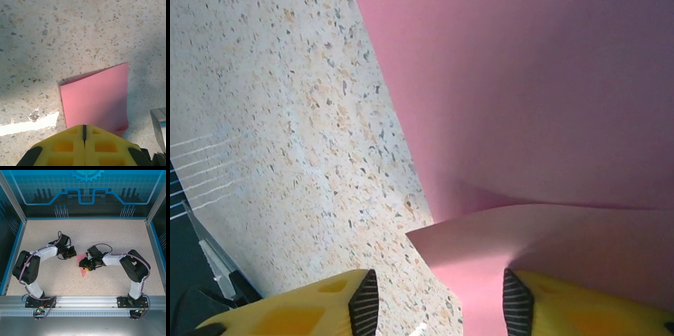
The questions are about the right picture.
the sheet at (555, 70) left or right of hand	right
